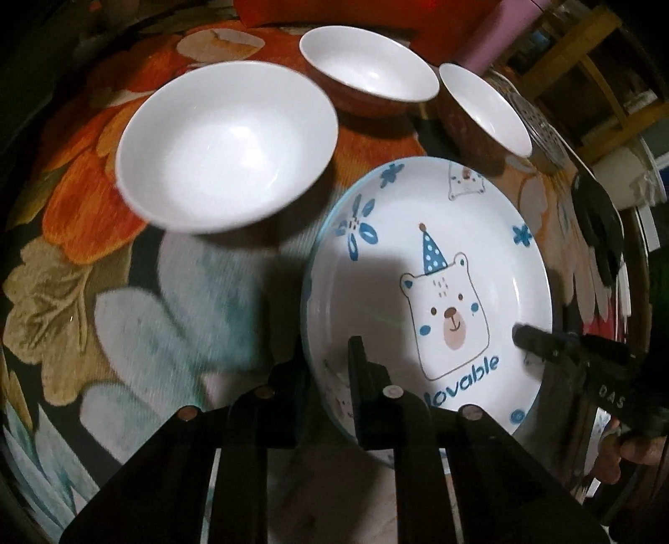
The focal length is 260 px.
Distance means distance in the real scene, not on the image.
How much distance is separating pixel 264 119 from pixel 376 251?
0.101 meters

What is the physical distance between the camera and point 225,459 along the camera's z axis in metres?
0.049

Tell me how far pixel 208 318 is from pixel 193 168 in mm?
84

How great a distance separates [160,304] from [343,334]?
0.330 feet

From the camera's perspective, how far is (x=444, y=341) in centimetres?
14.7

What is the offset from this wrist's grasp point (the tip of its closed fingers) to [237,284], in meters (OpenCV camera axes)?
(-0.051, -0.032, 0.000)

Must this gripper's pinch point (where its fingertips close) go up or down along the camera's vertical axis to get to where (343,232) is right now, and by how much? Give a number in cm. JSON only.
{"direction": "up", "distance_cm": 5.8}

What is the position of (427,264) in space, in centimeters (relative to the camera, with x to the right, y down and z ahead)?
(5.8, -0.9, 15.2)

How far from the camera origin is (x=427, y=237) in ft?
0.505

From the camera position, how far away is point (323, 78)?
12.5cm

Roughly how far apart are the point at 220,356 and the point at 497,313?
0.186m

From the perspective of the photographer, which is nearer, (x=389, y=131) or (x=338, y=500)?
(x=338, y=500)

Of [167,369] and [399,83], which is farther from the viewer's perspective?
[399,83]

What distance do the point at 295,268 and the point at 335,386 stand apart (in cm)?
6.6

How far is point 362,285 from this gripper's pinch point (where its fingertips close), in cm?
3.5

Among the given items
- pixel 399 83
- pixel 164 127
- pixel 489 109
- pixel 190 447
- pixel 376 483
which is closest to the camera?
pixel 190 447

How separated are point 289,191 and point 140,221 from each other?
0.329 feet

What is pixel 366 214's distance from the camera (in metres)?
0.136

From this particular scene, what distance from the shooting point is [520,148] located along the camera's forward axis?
0.168m

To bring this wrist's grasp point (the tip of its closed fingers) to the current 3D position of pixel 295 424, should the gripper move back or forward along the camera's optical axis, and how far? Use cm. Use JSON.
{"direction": "back", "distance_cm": 6.1}

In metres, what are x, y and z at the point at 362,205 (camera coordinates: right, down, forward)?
(0.015, -0.038, 0.130)

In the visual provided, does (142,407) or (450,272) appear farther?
(450,272)

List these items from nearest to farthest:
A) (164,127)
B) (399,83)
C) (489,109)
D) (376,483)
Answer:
(164,127) → (376,483) → (399,83) → (489,109)

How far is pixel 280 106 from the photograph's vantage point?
118 millimetres

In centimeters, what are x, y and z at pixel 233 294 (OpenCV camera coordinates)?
(-5.3, 0.8, 12.9)

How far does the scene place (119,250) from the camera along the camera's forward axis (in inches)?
4.49

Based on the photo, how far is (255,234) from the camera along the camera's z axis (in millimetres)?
139
